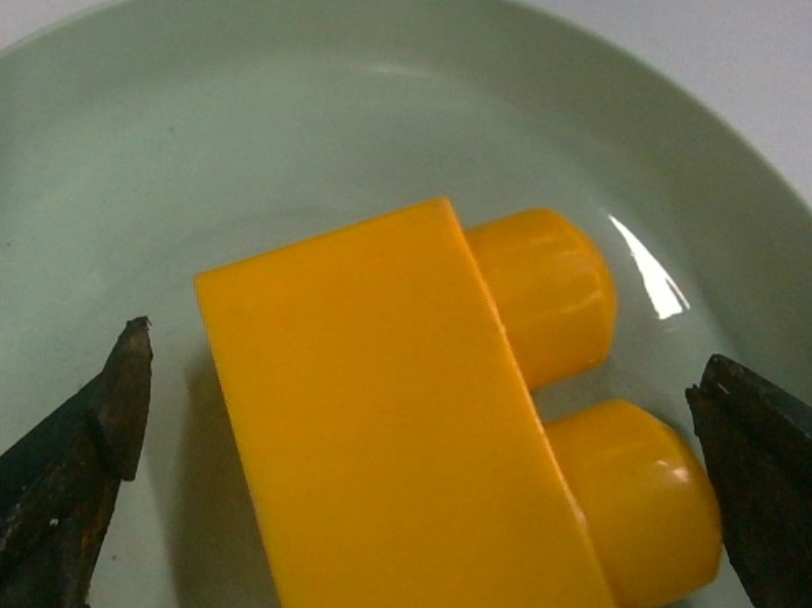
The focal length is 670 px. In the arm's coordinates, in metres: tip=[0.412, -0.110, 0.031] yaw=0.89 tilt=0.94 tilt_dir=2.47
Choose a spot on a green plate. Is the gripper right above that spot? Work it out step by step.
Green plate: pixel (186, 128)
Spot straight below the gripper: (412, 392)
Offset right in the picture ~ -0.040 m
Offset up in the picture ~ 0.053 m
Picture right, in the arm's axes = (cos(yaw), sin(yaw)) = (cos(0.89), sin(0.89)) = (0.629, 0.777)
Picture up, in the arm's axes = (-sin(yaw), cos(yaw)) = (-0.777, 0.629)
Move = offset right * picture right + offset up * picture up = -0.040 * (0.629, 0.777) + 0.053 * (-0.777, 0.629) = (-0.066, 0.002) m
New position = tip + move = (0.412, -0.110) + (-0.066, 0.002) = (0.346, -0.108) m
Distance to move = sqrt((-0.066)**2 + 0.002**2) = 0.066 m
Lined up (within 0.02 m)? 0.066 >= 0.02, so no
